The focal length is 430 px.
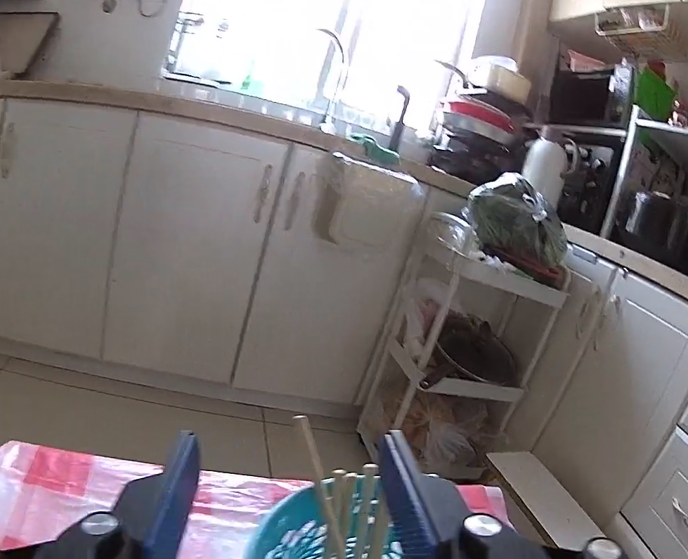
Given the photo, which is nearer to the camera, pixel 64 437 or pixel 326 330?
pixel 64 437

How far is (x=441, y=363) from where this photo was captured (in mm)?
993

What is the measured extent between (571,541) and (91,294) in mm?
1225

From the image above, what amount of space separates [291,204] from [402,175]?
273mm

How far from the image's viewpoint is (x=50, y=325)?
95.8 centimetres

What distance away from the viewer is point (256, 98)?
1430 millimetres

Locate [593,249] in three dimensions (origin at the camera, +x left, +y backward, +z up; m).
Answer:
(-0.635, -0.968, 0.093)

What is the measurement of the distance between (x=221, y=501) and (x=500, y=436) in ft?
3.187

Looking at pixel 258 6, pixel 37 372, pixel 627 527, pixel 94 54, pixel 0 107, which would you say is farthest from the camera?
pixel 258 6

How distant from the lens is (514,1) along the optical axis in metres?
1.489

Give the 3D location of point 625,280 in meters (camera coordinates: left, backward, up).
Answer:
(-0.659, -0.856, 0.019)

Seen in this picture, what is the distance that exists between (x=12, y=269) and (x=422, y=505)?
3.879ft

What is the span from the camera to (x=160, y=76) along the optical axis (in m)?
1.302

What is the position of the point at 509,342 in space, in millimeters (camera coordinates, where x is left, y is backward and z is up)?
(-486, -1188, -171)

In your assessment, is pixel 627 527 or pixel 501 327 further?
pixel 501 327

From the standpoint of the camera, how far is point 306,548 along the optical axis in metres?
0.183

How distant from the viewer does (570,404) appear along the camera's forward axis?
922 mm

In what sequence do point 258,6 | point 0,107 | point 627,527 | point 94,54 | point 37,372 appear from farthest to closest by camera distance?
1. point 258,6
2. point 94,54
3. point 37,372
4. point 0,107
5. point 627,527

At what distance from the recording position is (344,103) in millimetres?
1553

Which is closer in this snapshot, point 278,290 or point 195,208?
point 195,208

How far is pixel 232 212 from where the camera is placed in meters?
0.992

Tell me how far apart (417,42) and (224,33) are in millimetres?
749

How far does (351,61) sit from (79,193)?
1.114m
